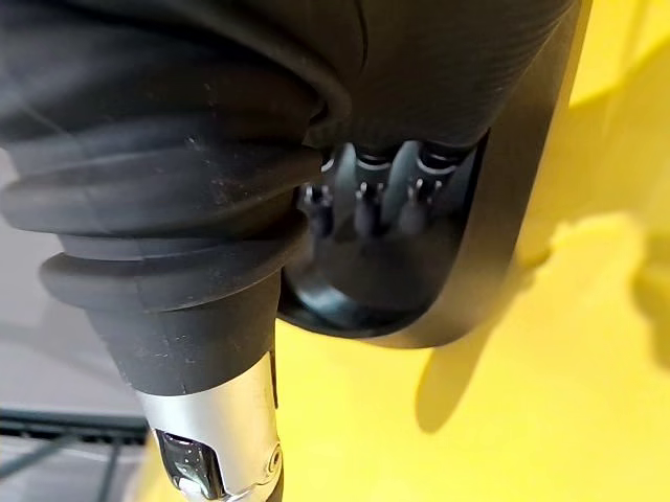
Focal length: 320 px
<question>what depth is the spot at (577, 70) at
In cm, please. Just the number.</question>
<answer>11.0</answer>
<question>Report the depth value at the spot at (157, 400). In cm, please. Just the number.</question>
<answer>7.3</answer>
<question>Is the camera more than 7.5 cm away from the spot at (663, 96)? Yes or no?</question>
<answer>yes</answer>
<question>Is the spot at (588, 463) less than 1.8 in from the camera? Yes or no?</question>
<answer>no</answer>
